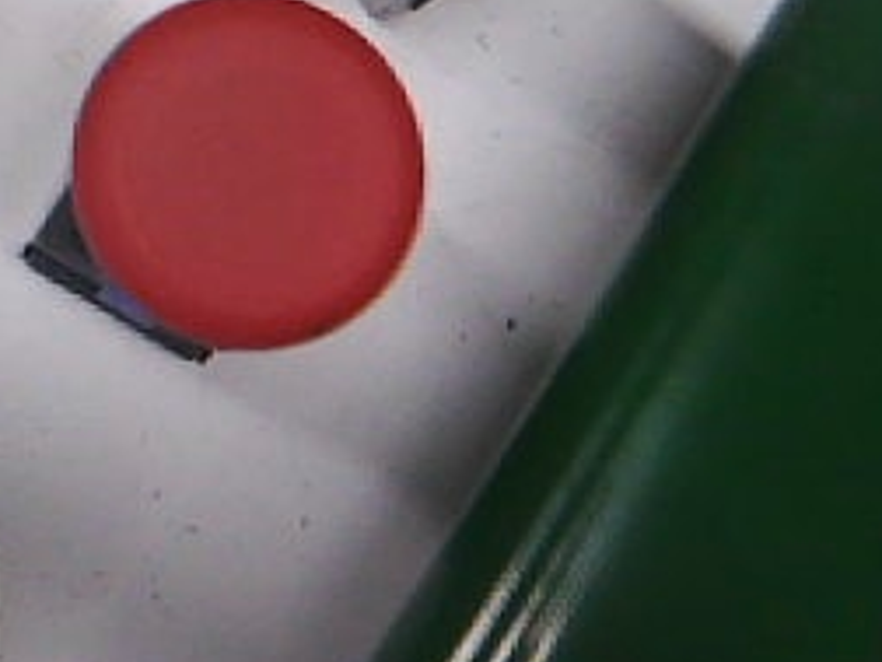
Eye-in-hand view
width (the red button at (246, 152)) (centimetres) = 3.8
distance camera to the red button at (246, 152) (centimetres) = 18.4
